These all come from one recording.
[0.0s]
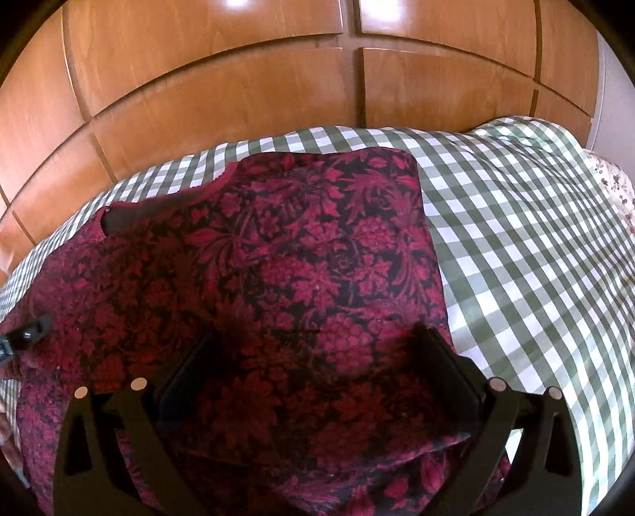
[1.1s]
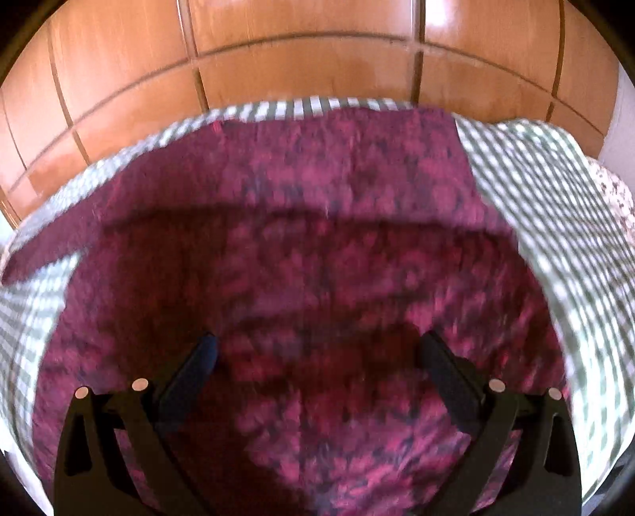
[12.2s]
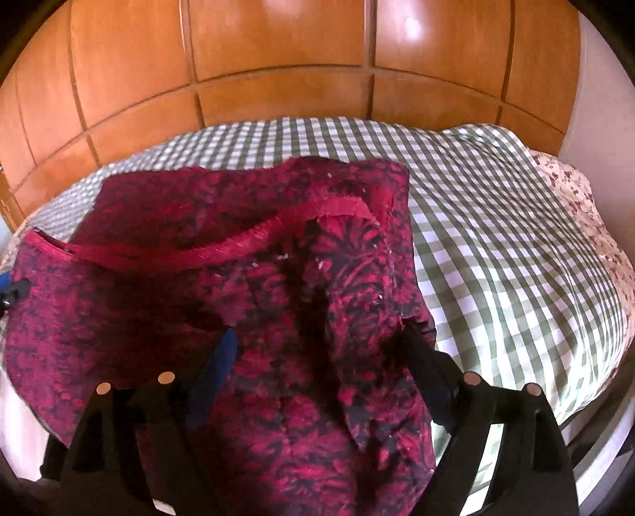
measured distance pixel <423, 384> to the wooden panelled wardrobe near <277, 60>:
56.9 centimetres
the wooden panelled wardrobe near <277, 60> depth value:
37.3 centimetres
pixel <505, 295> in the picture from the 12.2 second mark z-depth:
18.1 centimetres
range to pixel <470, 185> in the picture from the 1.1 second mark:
15.5 centimetres
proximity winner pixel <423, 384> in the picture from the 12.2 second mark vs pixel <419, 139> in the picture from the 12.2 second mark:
pixel <423, 384> in the picture from the 12.2 second mark
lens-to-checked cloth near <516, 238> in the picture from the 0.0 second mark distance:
15.5 centimetres
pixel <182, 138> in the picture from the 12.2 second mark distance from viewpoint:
44.1 centimetres
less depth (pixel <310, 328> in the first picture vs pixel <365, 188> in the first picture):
pixel <310, 328> in the first picture
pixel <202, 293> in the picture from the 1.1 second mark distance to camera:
12.0 centimetres
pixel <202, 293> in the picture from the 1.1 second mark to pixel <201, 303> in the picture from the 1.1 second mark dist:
0.6 centimetres
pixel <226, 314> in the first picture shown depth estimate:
11.1 centimetres
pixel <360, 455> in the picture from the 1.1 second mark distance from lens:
7.3 centimetres
